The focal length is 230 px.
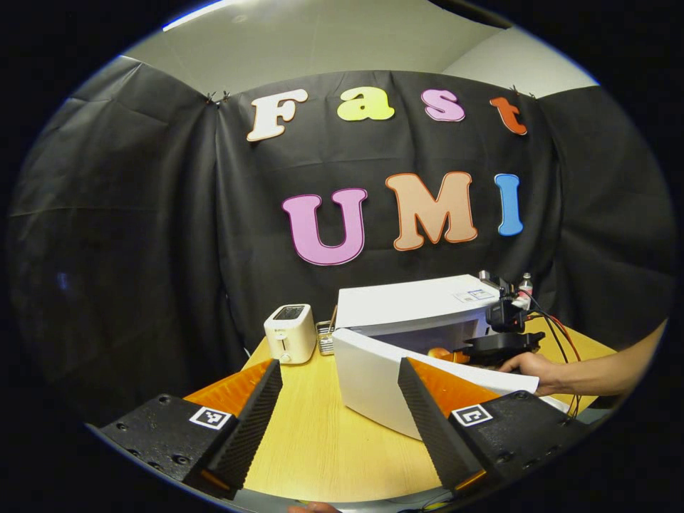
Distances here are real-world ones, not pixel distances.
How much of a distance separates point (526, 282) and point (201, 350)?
1.224 meters

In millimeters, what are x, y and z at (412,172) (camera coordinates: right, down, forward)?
(257, -352, 756)

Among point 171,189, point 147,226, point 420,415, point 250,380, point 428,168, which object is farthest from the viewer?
point 428,168

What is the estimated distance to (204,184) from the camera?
0.725 m

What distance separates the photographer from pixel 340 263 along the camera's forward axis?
797mm

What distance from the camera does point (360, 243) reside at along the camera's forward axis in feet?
2.576

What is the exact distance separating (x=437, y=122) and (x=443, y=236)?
0.547 m

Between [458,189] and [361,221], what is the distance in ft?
1.305

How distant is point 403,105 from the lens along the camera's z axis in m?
0.729

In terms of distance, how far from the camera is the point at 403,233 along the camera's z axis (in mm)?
766

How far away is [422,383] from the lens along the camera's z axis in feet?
0.343

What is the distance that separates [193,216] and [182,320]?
41.3cm

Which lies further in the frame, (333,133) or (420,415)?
(333,133)

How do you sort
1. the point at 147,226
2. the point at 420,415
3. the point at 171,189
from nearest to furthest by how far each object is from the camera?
the point at 420,415 → the point at 147,226 → the point at 171,189

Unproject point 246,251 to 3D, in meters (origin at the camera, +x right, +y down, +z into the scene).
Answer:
(-0.353, -0.021, 0.795)

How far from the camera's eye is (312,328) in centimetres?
70.5

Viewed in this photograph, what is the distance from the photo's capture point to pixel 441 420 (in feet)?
0.214

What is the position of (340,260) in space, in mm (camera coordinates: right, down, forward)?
(-6, 16, 796)

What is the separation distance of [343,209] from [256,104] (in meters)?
0.707

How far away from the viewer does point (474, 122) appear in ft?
2.317

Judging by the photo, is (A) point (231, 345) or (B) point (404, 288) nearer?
(B) point (404, 288)

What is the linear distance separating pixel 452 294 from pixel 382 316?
7.50 inches

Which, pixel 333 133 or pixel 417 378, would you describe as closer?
pixel 417 378
